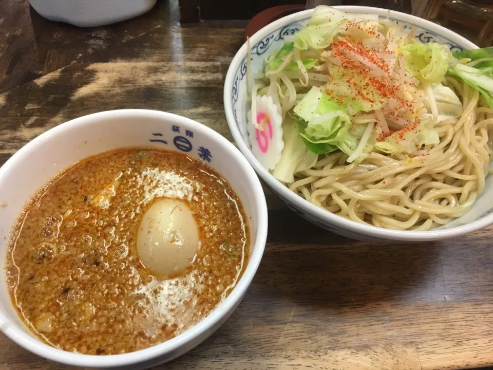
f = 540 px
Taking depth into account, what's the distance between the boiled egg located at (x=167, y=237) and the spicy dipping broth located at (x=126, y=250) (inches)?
About 1.2 in.
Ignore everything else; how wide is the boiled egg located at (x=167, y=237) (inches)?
About 1.6 in.
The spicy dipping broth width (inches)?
About 6.3 in.
